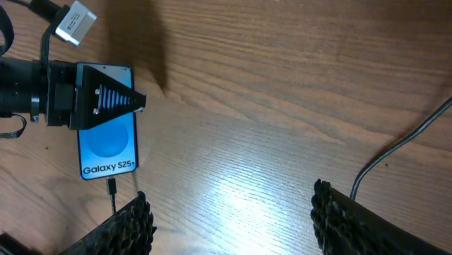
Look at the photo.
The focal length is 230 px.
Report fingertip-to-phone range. 0.269 m
